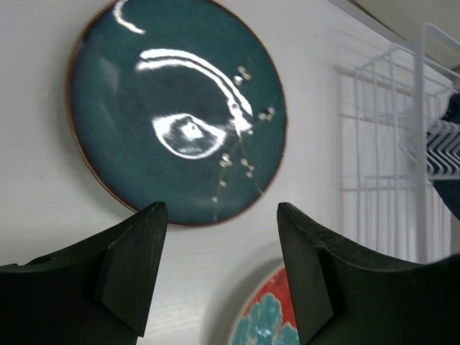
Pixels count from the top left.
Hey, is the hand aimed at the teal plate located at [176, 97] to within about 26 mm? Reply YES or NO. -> NO.
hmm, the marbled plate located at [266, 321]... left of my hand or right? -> Hmm, right.
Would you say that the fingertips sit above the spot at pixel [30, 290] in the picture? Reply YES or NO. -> YES.
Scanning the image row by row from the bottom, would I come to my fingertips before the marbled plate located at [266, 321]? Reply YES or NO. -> NO.
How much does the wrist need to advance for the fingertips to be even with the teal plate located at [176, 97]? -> 0.14 m or so.
